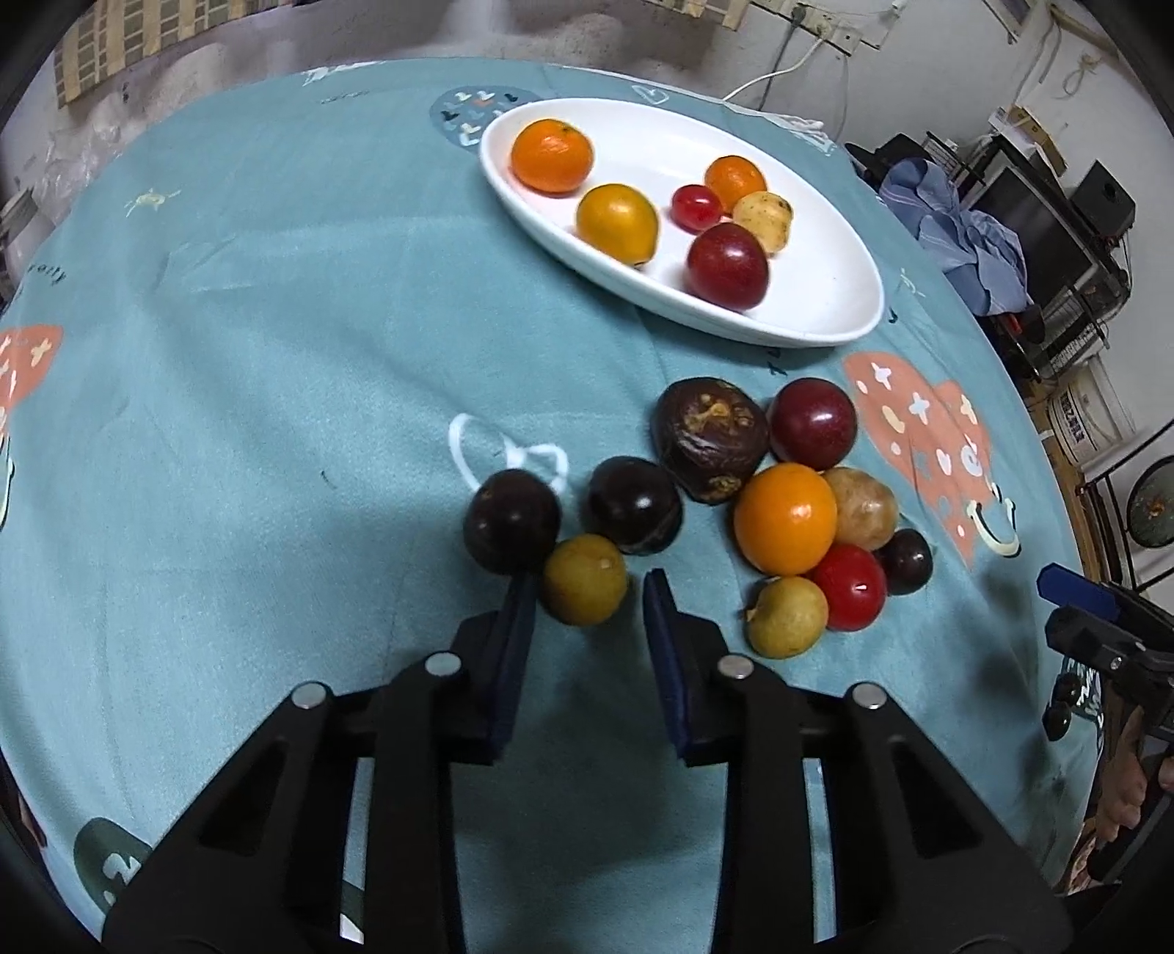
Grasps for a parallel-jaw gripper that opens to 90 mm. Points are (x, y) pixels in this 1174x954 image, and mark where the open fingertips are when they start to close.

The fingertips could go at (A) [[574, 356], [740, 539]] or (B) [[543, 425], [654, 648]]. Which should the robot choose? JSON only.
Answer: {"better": "B", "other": "misses"}

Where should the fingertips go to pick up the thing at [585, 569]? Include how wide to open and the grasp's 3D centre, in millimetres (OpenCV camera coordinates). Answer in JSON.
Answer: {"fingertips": [[470, 455], [675, 597]], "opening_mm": 78, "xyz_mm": [-4, 19, 136]}

